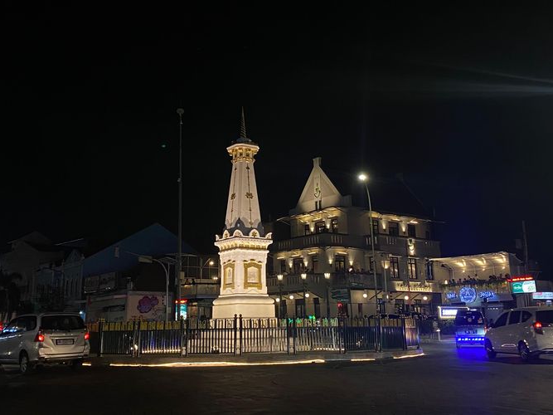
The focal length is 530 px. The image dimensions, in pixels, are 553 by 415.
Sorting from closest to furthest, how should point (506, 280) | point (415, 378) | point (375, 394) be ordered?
point (375, 394) < point (415, 378) < point (506, 280)

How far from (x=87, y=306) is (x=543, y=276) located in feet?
144

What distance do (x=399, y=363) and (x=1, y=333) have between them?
13278 mm

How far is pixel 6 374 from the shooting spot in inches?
622

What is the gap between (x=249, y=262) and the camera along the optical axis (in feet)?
79.1

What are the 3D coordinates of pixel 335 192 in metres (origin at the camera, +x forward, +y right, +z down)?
(50.30, 5.59, -1.37)

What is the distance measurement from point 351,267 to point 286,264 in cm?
710

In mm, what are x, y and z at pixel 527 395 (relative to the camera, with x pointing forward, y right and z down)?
(9797, 4625, 3459)

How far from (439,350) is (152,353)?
13516mm

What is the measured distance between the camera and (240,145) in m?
25.3

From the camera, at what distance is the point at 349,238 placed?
4822cm

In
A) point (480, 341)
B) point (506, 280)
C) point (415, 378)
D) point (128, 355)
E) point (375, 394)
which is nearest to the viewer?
point (375, 394)

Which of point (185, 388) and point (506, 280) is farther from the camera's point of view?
point (506, 280)

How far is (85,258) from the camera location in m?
52.1

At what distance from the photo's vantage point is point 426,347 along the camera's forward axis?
28.4 metres

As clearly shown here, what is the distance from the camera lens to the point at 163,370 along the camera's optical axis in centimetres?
1606

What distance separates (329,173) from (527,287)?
20.1 m

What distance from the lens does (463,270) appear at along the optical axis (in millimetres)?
53191

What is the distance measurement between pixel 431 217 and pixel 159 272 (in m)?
28.2

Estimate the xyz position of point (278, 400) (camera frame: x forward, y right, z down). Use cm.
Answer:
(962, 3, 351)

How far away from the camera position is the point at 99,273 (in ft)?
169

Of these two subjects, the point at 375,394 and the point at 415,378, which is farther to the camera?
the point at 415,378

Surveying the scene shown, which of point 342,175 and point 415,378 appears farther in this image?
point 342,175
